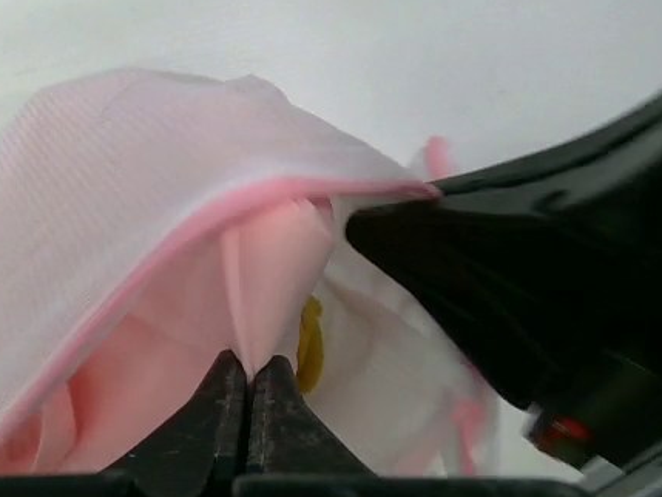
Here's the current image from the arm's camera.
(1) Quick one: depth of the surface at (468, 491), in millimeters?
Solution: Looks like 34 millimeters.
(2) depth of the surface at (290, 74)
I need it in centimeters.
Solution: It's about 33.2 centimeters away.
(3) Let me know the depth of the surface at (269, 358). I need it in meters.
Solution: About 0.134 meters.
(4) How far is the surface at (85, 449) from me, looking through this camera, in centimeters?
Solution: Close to 23.8 centimeters.
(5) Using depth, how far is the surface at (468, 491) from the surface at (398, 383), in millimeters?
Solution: 298 millimeters
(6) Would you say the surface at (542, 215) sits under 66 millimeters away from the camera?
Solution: No.
